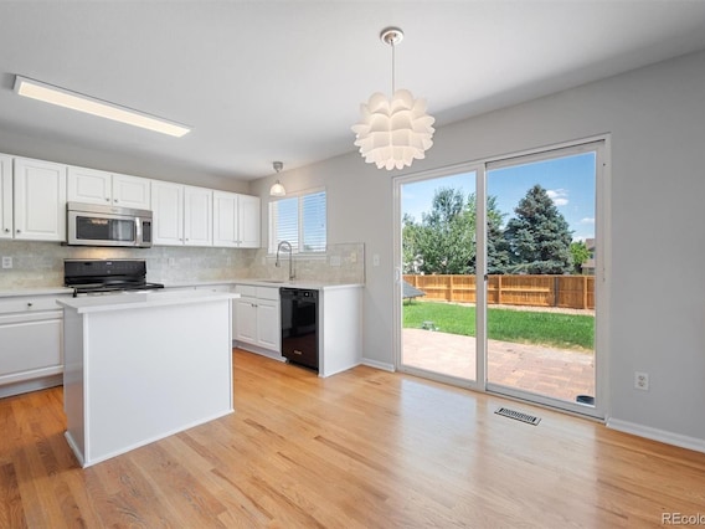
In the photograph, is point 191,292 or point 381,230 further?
point 381,230

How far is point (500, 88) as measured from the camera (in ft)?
8.55

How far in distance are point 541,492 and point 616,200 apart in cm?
191

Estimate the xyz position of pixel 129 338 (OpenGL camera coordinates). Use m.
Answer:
(-1.35, -0.45, -2.11)

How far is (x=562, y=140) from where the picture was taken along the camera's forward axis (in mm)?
2672

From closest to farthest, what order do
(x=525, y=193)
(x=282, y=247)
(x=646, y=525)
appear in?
1. (x=646, y=525)
2. (x=525, y=193)
3. (x=282, y=247)

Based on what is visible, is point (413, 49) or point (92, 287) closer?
point (413, 49)

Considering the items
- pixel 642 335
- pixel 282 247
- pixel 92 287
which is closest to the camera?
pixel 642 335

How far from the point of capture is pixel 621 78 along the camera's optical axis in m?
2.43

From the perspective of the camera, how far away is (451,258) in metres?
3.37

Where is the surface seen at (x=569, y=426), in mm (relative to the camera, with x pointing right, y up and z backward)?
(1501, -1124, -2485)

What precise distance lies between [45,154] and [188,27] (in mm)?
2839

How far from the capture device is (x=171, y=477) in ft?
6.17

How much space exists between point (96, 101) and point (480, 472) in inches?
144

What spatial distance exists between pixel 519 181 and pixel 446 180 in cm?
66

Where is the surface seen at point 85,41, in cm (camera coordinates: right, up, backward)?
(-152, 127, -197)

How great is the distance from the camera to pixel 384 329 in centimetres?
380

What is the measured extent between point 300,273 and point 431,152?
2302 mm

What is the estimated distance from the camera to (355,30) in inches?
75.9

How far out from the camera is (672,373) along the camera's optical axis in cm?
228

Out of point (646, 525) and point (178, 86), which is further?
point (178, 86)

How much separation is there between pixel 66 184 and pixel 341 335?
10.4ft

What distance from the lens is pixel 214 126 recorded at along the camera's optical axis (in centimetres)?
327
